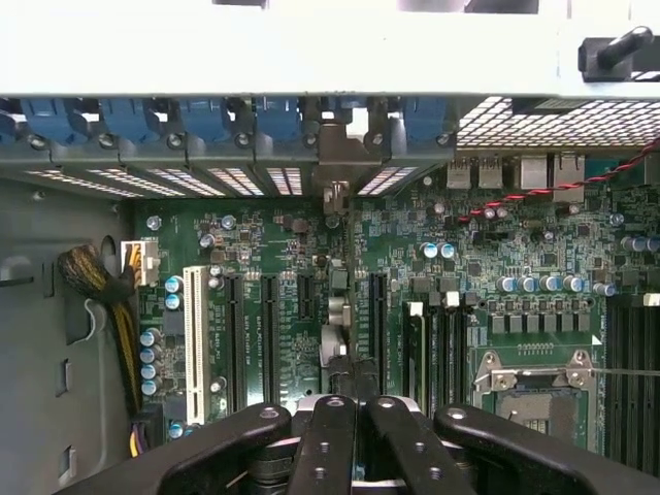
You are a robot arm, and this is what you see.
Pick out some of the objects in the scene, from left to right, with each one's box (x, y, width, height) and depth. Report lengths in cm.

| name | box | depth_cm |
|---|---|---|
| blue plastic clip | [21, 98, 69, 47] | 10.8 |
| black cable bundle | [58, 244, 84, 173] | 16.1 |
| blue plastic clip | [99, 98, 62, 45] | 11.0 |
| green motherboard | [136, 171, 521, 282] | 23.9 |
| blue silver capacitor | [139, 328, 23, 20] | 22.4 |
| blue silver capacitor | [164, 275, 20, 19] | 22.4 |
| blue silver capacitor | [165, 294, 17, 16] | 22.4 |
| blue silver capacitor | [168, 422, 17, 17] | 22.5 |
| blue plastic clip | [178, 98, 54, 44] | 11.1 |
| white PCI slot | [184, 266, 26, 159] | 21.7 |
| black PCI slot | [225, 274, 21, 138] | 23.0 |
| blue plastic clip | [256, 97, 45, 45] | 11.1 |
| black PCI slot | [261, 275, 19, 128] | 22.9 |
| black PCI slot | [297, 274, 18, 47] | 23.0 |
| black memory slot | [369, 273, 19, 121] | 22.9 |
| blue plastic clip | [402, 97, 44, 48] | 11.2 |
| blue silver capacitor | [439, 243, 17, 16] | 23.2 |
| blue silver capacitor | [496, 276, 20, 17] | 23.1 |
| blue silver capacitor | [539, 275, 23, 17] | 23.2 |

